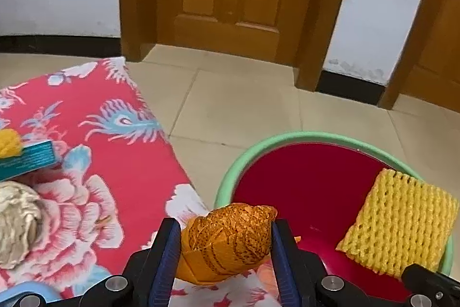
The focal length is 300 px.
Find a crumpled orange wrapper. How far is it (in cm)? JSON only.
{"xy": [229, 242], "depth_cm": 12.0}
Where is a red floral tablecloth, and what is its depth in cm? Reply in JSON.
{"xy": [119, 167], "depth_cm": 25.2}
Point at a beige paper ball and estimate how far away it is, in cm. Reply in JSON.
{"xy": [3, 225], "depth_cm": 15.4}
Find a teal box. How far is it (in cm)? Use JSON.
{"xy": [8, 167], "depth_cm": 18.1}
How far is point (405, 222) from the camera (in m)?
0.19
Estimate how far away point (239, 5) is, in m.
1.38
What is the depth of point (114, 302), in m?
0.07
